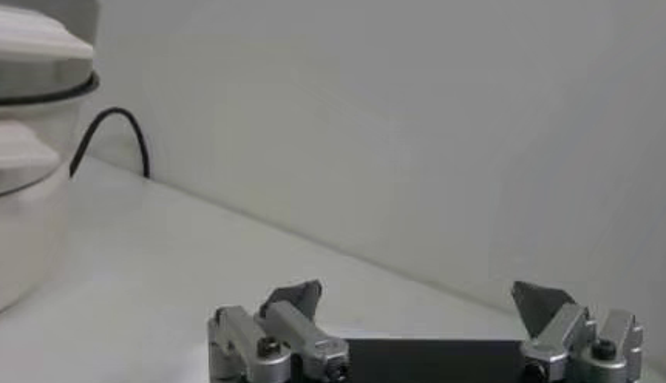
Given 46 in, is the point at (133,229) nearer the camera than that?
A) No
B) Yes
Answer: B)
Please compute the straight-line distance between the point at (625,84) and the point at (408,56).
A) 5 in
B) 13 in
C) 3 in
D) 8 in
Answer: D)
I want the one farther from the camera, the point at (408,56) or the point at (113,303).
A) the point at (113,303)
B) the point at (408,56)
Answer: B)
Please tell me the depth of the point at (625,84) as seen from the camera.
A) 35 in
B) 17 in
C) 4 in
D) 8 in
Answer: B)
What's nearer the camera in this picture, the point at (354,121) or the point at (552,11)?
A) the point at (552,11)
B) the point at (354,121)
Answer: A)
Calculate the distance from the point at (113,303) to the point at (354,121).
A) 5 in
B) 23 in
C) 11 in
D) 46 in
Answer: C)
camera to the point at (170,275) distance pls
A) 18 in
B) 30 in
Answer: A)
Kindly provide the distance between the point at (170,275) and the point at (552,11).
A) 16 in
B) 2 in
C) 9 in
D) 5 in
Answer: A)
